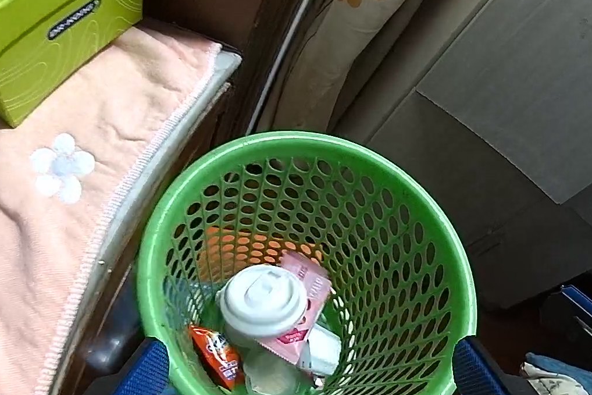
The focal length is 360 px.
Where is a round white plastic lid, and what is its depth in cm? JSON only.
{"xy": [261, 302], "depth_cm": 36.5}
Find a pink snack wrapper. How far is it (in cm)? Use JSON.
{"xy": [313, 276], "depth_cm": 42.8}
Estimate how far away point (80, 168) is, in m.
0.173
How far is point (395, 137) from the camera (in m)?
0.579
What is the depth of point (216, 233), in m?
0.350
